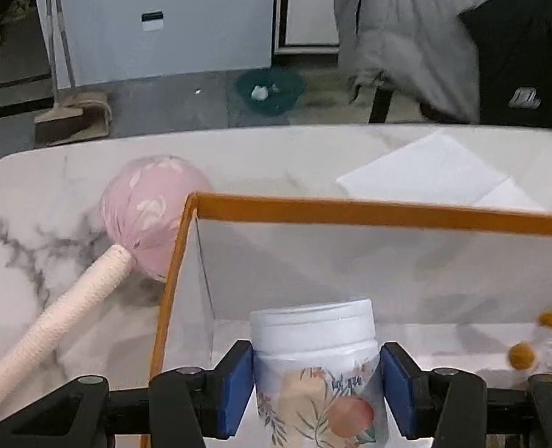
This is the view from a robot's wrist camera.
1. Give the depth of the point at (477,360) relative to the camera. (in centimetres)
Depth: 27.4 cm.
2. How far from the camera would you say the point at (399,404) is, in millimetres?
111 mm.
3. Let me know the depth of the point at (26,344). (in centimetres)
24.0 cm from the camera.
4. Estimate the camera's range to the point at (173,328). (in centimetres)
About 18.2 cm from the camera.
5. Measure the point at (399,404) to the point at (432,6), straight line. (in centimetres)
Just about 77.6 cm.
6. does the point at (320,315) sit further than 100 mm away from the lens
yes
